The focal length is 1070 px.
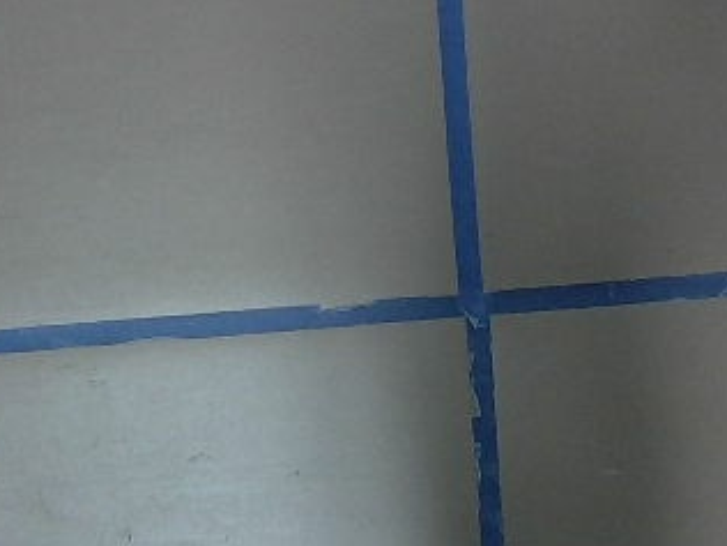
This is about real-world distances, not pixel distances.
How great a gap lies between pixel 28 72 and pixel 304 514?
213 mm

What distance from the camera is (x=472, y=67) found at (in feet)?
1.420

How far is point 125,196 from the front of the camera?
0.436m

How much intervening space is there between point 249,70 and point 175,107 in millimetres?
33

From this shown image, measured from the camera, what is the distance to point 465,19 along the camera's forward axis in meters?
0.432

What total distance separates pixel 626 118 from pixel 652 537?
0.173 m

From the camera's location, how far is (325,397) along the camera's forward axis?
0.440 meters

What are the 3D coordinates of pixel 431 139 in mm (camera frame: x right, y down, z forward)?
(27, -54, 434)

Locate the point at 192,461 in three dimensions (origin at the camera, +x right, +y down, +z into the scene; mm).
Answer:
(-72, 79, 442)

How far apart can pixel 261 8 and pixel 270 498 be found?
0.657ft

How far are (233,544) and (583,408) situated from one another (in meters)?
0.157

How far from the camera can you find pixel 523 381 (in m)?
0.439

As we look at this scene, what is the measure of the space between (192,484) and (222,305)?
0.077 meters

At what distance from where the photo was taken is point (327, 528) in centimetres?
44.3

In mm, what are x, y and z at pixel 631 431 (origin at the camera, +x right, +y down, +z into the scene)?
(110, 66, 439)

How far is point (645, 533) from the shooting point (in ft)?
1.449

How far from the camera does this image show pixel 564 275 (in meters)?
0.437

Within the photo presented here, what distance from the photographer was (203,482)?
1.450 ft
